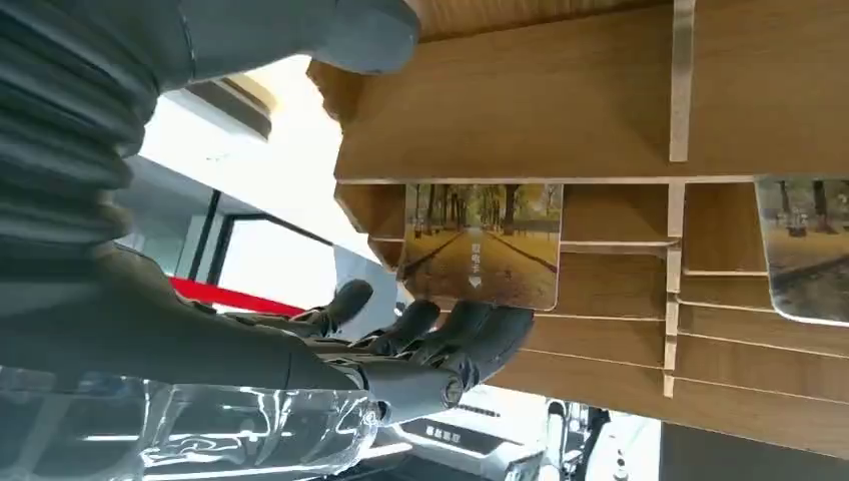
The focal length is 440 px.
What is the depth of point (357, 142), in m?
0.141
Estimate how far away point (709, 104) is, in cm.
9.8
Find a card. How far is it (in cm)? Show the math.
Position in the image: (482, 235)
Edges: (404, 238), (558, 247)
Span in the image = sqrt((558 - 404)^2 + (247 - 238)^2) = 154 px
True span: about 5.2 cm
Depth = focal length * true span / span in the image = 440 * 5.2 / 154 = 14.9 cm
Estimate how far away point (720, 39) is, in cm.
10.2
